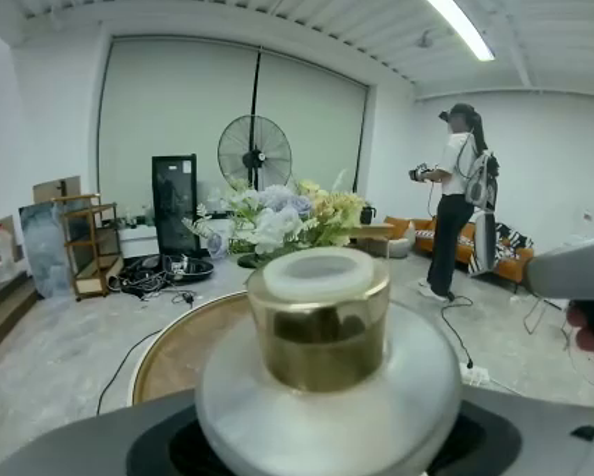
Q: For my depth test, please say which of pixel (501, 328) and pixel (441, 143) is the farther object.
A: Pixel (441, 143) is the more distant one.
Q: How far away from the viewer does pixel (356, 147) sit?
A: 3.16m.
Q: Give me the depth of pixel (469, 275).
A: 2.06m from the camera.
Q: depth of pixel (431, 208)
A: Pixel (431, 208) sits about 3.16m away.
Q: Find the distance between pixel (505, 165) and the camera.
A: Close to 2.11m.
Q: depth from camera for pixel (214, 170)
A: Somewhere near 2.40m.
